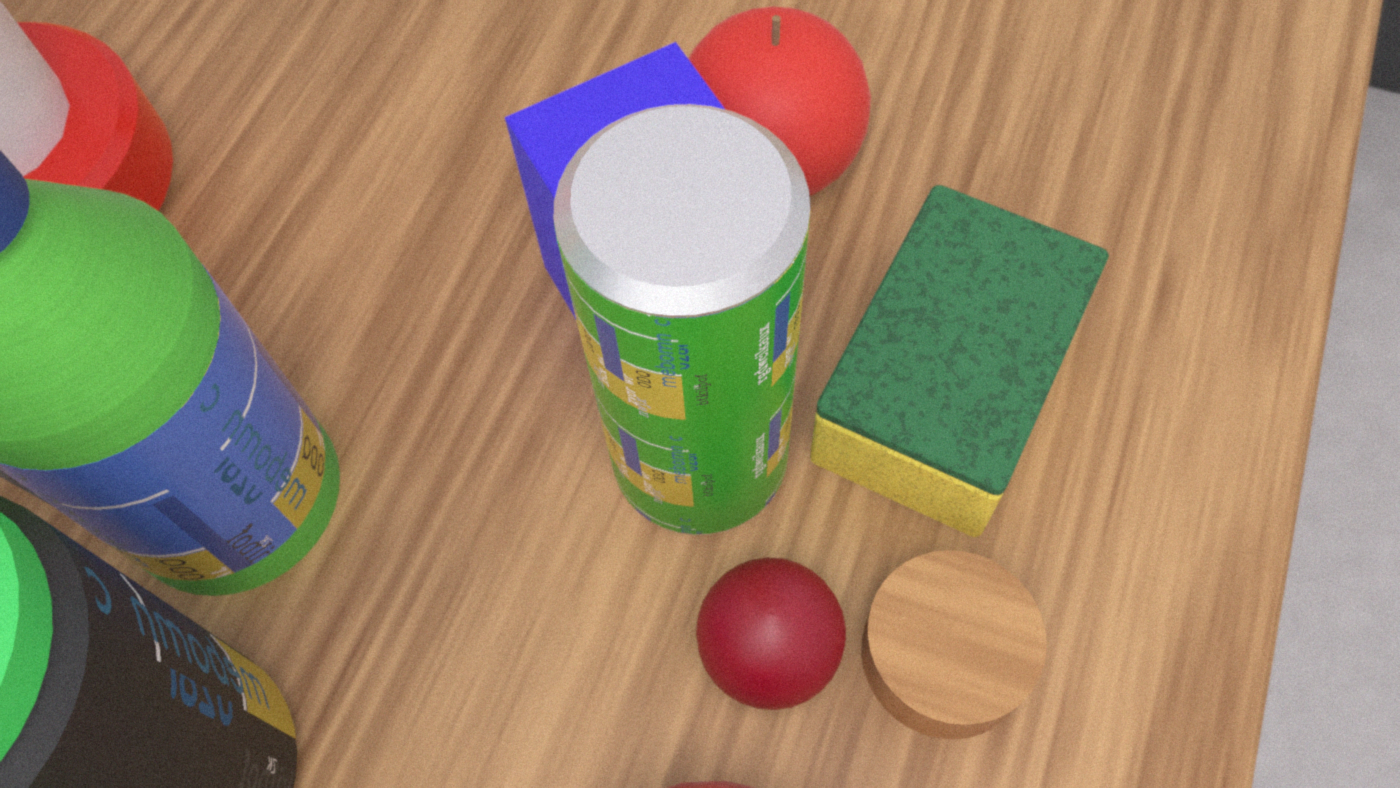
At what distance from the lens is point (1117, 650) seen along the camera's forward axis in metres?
0.330

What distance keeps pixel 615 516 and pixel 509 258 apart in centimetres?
10.0

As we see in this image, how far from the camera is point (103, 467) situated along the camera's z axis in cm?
26.5

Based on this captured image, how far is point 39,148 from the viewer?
1.221 feet

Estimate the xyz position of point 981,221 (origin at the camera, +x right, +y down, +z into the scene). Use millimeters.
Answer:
(83, -51, 349)

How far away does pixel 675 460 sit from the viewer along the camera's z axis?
29.7cm

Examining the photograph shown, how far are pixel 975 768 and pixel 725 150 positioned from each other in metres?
0.181

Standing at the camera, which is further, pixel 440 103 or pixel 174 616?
pixel 440 103

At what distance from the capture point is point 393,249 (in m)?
0.398

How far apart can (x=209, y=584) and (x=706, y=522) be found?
14.2 centimetres

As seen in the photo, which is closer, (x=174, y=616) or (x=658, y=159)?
(x=658, y=159)

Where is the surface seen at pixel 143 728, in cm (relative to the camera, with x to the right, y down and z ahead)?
(-11.1, 6.7, 23.5)

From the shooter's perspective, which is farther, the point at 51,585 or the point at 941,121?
the point at 941,121

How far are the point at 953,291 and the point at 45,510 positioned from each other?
11.00 inches

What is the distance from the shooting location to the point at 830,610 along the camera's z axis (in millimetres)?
304

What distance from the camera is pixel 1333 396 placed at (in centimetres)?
128.8

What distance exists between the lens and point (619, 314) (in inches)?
9.37
